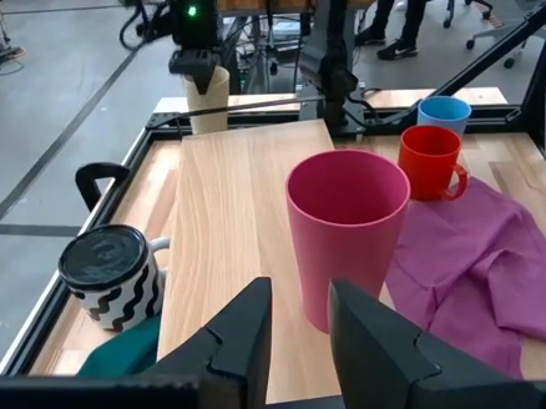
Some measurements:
Question: Before grasping the green cloth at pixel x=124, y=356, what lateral and vertical alignment move is needed?
(A) right: 163mm and down: 213mm
(B) left: 163mm and down: 213mm
(C) left: 163mm and up: 213mm
(D) right: 163mm and up: 213mm
Answer: (B)

Question: how far forward along the gripper's axis is the green cloth relative to the finger tips
(A) 252mm
(B) 631mm
(C) 999mm
(D) 399mm
Answer: (A)

